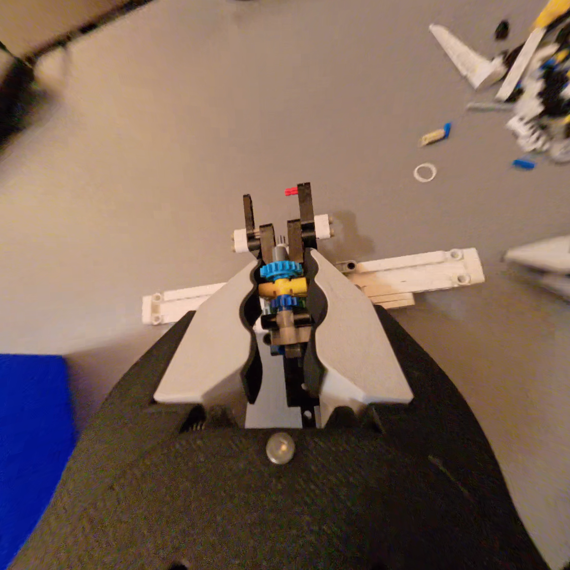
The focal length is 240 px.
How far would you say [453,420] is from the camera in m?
0.06

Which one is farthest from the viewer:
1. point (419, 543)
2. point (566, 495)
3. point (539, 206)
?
point (539, 206)

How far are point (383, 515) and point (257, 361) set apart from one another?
1.90 inches

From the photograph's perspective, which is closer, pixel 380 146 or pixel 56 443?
pixel 56 443

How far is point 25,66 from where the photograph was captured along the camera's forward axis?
218 millimetres

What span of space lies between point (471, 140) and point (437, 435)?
0.26 m

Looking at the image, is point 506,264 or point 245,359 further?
point 506,264

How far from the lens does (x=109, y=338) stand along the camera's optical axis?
188 mm

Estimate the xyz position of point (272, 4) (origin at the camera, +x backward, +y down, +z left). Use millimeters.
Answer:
(-252, -295, 14)

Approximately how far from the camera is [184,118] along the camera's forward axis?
227 millimetres

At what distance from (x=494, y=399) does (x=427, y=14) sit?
361mm

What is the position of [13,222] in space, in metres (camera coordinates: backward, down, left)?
(-0.211, -0.055, 0.239)

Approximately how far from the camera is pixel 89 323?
0.19 meters

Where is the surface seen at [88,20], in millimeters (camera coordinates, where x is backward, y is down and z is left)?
(-256, -282, 210)

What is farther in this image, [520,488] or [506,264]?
[506,264]

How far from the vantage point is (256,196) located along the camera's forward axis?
208 mm

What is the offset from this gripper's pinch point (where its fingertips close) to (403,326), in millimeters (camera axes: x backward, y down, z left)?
(-28, 46, -90)

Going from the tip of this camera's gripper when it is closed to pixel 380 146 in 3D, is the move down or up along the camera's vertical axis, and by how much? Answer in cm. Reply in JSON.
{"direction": "up", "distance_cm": 10.9}

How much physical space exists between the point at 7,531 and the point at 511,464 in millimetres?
290

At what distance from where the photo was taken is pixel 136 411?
60 millimetres

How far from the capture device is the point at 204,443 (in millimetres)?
51

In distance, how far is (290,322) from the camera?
0.12 meters

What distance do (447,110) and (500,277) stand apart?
0.16 meters

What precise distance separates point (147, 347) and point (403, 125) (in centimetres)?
29.0

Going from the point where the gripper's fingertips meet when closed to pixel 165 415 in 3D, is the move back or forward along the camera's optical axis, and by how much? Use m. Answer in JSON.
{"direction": "back", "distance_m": 0.093}

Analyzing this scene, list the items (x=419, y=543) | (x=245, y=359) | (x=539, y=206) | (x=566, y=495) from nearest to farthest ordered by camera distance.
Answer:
(x=419, y=543) < (x=245, y=359) < (x=566, y=495) < (x=539, y=206)

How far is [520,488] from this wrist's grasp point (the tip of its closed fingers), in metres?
0.21
